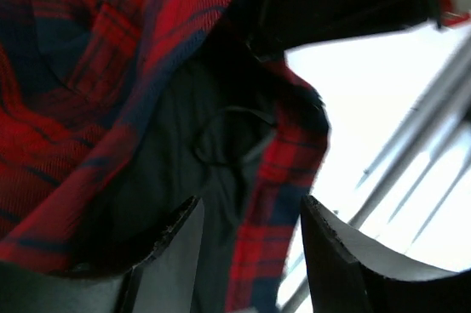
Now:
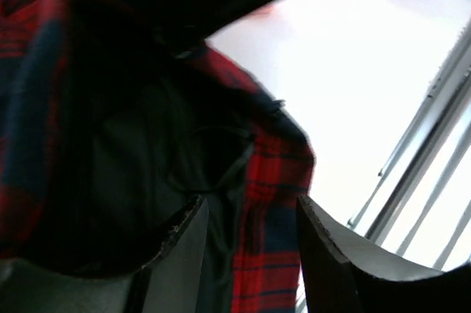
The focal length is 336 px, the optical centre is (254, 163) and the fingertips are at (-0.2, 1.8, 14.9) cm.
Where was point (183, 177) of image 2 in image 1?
[206, 151]
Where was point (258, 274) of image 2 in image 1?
[259, 245]
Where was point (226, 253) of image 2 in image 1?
[233, 223]
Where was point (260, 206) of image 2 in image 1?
[270, 185]
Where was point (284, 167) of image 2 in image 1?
[299, 154]
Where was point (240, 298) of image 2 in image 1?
[239, 265]
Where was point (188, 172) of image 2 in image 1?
[210, 148]
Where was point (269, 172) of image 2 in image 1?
[284, 156]
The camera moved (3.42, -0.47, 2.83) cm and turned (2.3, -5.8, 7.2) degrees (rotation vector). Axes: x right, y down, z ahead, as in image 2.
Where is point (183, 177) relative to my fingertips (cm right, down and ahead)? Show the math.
In image 1: (206, 151)
Lens distortion: small
Corrected for the turn = (206, 151) rotated by (-2.3, 5.8, -7.2) degrees = (240, 168)
Disparity in x = 240 − 183 = 57 px
Pixels from centre = 240 − 254 = -14 px
Depth = (focal length × move right − pixels from centre × move ahead) / disparity = (336 × 3.42 − (-14) × 2.83) / 57 = (1149.12 − (-39.62)) / 57 = 1188.74 / 57 = 20.9 cm
Right of the camera = (x − centre x) × depth / focal length = (183 − 254) × 20.9 / 336 = -4.4 cm
Down from the camera = (y − centre y) × depth / focal length = (177 − 163) × 20.9 / 336 = 0.9 cm
Offset = (right, down, depth) − fingertips = (-4.4, 0.9, 20.9) − (-0.2, 1.8, 14.9) = (-4.2, -0.9, 6.0) cm
Between the fingers? no
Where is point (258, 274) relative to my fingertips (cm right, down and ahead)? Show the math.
In image 1: (259, 245)
Lens distortion: small
Corrected for the turn = (259, 245) rotated by (-2.3, 5.8, -7.2) degrees = (305, 257)
Disparity in x = 305 − 258 = 47 px
Pixels from centre = 305 − 254 = 51 px
Depth = (focal length × move right − pixels from centre × move ahead) / disparity = (336 × 3.42 − 51 × 2.83) / 47 = (1149.12 − 144.33) / 47 = 1004.79 / 47 = 21.4 cm
Right of the camera = (x − centre x) × depth / focal length = (258 − 254) × 21.4 / 336 = 0.3 cm
Down from the camera = (y − centre y) × depth / focal length = (274 − 163) × 21.4 / 336 = 7.1 cm
Offset = (right, down, depth) − fingertips = (0.3, 7.1, 21.4) − (-0.2, 1.8, 14.9) = (0.5, 5.3, 6.5) cm
Between the fingers? no
